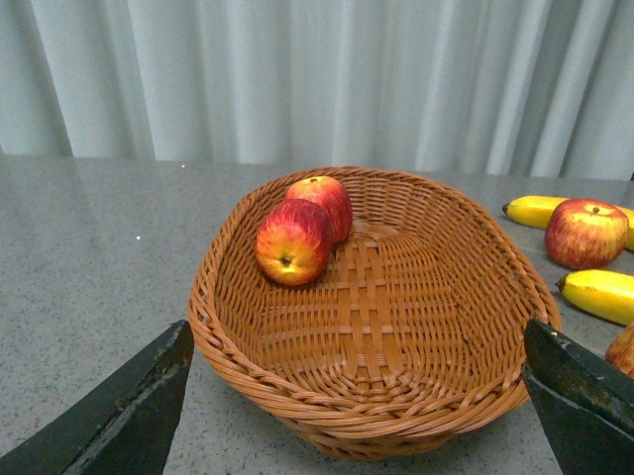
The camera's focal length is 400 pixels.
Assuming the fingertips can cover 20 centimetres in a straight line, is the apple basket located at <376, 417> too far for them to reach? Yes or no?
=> No
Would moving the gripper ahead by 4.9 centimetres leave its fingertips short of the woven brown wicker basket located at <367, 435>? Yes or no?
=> No
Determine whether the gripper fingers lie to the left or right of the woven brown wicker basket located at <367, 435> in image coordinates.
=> left
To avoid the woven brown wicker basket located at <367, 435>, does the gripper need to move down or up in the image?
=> up
